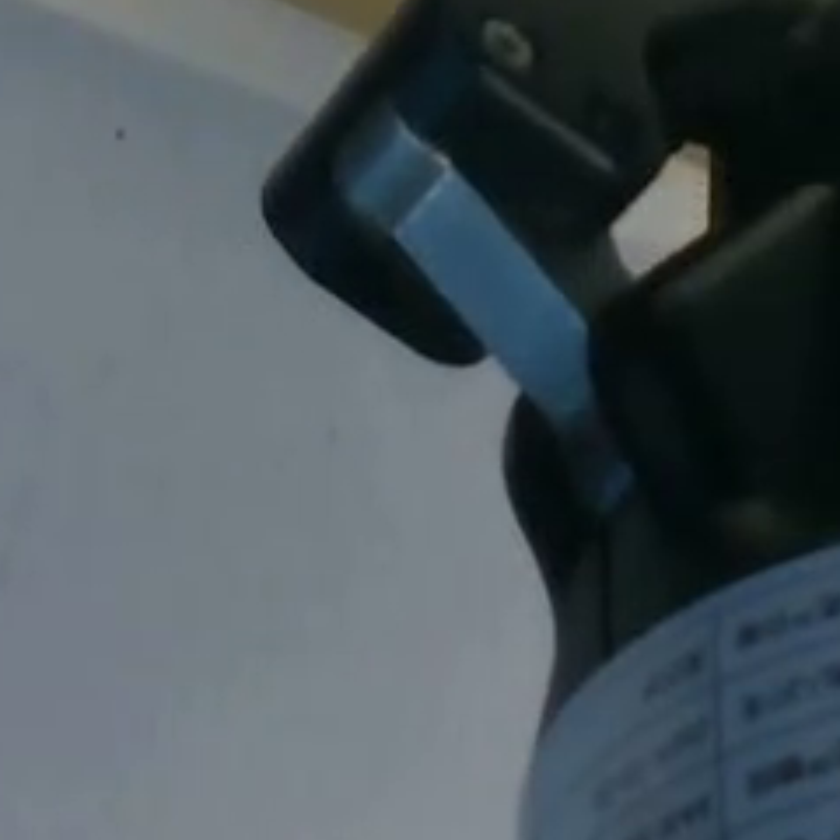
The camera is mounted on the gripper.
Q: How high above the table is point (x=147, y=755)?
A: approximately 0.0 inches
